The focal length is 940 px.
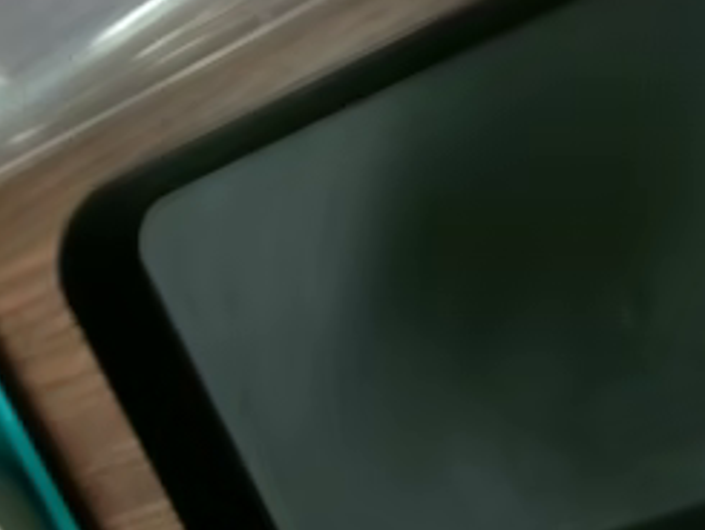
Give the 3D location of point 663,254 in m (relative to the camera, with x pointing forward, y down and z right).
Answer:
(0.267, -0.002, 0.084)

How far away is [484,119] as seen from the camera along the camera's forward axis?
263mm

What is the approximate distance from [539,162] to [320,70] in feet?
0.21

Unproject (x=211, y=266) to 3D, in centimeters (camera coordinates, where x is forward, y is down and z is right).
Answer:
(27.7, 0.1, -4.3)

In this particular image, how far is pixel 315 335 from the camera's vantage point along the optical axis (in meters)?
0.28

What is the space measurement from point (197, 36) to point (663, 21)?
12.2 centimetres

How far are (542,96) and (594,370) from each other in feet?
0.26

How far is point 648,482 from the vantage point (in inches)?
10.97

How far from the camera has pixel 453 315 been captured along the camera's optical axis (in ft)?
0.90

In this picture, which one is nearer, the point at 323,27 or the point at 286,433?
the point at 323,27

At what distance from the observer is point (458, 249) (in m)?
0.27

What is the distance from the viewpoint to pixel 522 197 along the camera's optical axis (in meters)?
0.27

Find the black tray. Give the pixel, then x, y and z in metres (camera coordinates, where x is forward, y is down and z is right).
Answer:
(631, 315), at (0.270, 0.015, 0.077)

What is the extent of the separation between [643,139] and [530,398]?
7.8 centimetres

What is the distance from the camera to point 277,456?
0.29 m

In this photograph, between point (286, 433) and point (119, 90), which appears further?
point (286, 433)

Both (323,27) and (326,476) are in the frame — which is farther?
(326,476)

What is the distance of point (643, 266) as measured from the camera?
0.27 m
